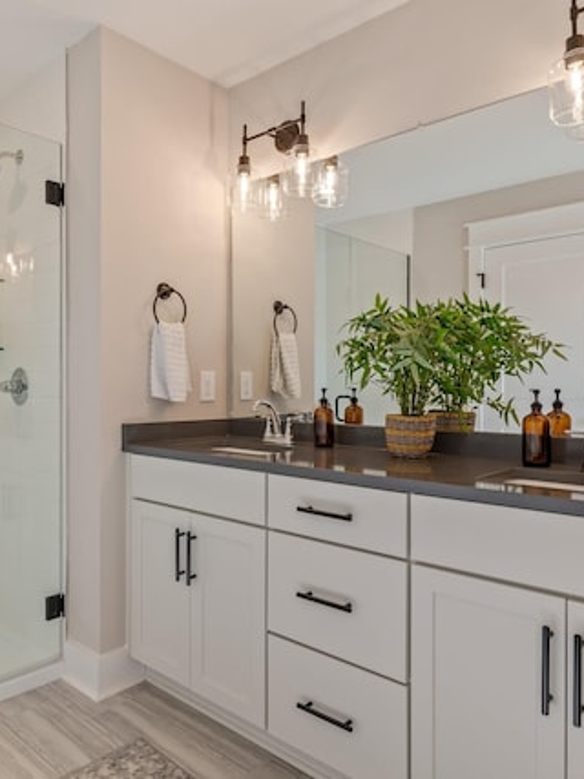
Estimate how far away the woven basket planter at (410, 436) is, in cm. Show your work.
Edges: (384, 434), (435, 434)
Actual span ≈ 16.1 cm
Span in pixels = 435 − 384 = 51 px
Focal length ≈ 580 px
Depth = focal length × actual span / span in pixels = 580 × 16.1 / 51 = 183.1 cm
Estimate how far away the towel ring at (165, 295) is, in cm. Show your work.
Edges: (160, 282), (160, 321)
Actual span ≈ 15.5 cm
Span in pixels = 321 − 282 = 39 px
Depth = focal length × actual span / span in pixels = 580 × 15.5 / 39 = 230.5 cm
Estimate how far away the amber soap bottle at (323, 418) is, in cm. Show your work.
Edges: (323, 388), (323, 448)
Actual span ≈ 22.8 cm
Span in pixels = 448 − 388 = 60 px
Depth = focal length × actual span / span in pixels = 580 × 22.8 / 60 = 220.4 cm
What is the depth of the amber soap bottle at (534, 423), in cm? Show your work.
Edges: (535, 389), (536, 467)
Actual span ≈ 22.7 cm
Span in pixels = √((536 − 535)² + (467 − 389)²) = 78 px
Depth = focal length × actual span / span in pixels = 580 × 22.7 / 78 = 168.8 cm
